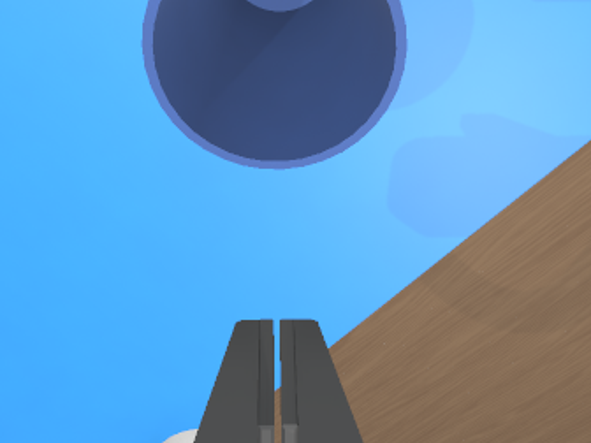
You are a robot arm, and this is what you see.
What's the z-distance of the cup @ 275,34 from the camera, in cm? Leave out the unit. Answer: 26.5
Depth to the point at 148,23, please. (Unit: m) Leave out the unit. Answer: 0.177
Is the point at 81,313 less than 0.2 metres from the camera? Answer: No
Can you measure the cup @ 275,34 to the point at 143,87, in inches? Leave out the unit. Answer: 3.0
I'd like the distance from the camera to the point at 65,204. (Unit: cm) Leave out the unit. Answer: 34.6
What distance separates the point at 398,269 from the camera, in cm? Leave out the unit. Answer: 37.5
